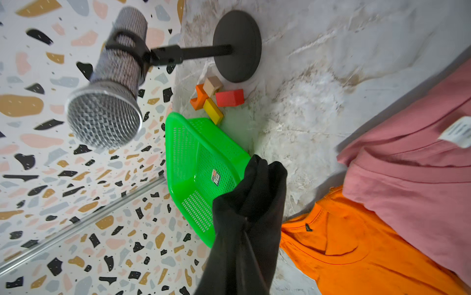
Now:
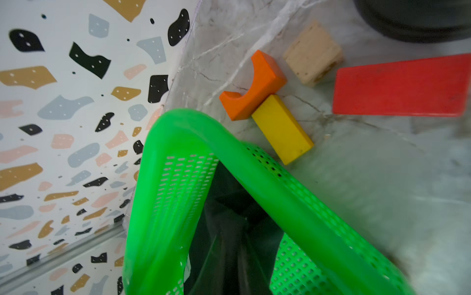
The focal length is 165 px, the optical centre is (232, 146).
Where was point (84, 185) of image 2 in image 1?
[141, 150]
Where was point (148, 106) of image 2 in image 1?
[164, 104]
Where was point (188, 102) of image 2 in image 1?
[182, 101]
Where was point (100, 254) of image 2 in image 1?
[155, 192]
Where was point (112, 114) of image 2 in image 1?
[149, 112]
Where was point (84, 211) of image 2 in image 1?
[142, 166]
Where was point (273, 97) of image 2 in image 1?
[207, 99]
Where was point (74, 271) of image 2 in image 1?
[143, 200]
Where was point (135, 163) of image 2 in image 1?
[163, 136]
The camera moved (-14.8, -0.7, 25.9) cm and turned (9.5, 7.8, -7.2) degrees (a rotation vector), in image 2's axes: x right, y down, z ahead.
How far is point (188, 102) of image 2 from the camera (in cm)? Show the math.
Same point in image 1: (182, 101)
Lens distortion: small
Corrected for the turn = (182, 101) rotated by (-9.5, -7.8, 7.2) degrees = (163, 121)
Shift in x = 163 - 188 = -25 px
Pixels from centre = 163 - 232 = -69 px
Depth = (focal length * move right - pixels from centre * move ahead) / shift = (165 * (-14.8) - (-69) * 25.9) / (-25) = (-2442 - (-1787.1)) / (-25) = -654.9 / (-25) = 26.2 cm
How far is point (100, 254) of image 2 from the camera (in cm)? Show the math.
Same point in image 1: (155, 192)
Lens distortion: small, but non-square pixels can throw off triangulation
Depth: about 52.7 cm
